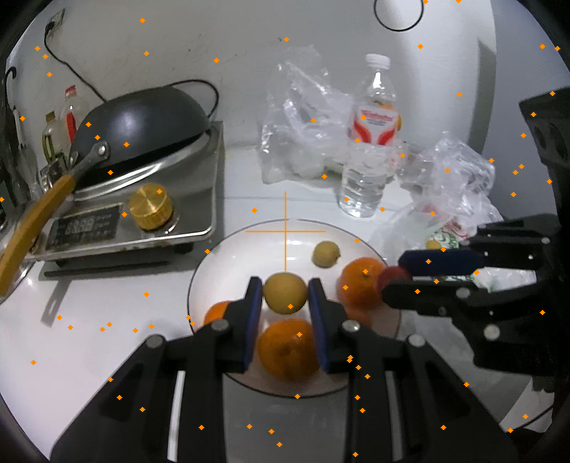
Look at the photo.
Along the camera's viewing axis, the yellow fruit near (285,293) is 11 cm out.
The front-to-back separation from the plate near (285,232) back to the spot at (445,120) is 34 cm.
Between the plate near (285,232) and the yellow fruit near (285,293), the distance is 13 cm.
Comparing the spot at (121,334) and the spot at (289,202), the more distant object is the spot at (289,202).
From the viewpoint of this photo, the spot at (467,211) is 23 cm away.
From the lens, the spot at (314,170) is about 38 cm away.
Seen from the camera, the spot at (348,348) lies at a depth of 7 cm.
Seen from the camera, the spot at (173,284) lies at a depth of 20 cm.
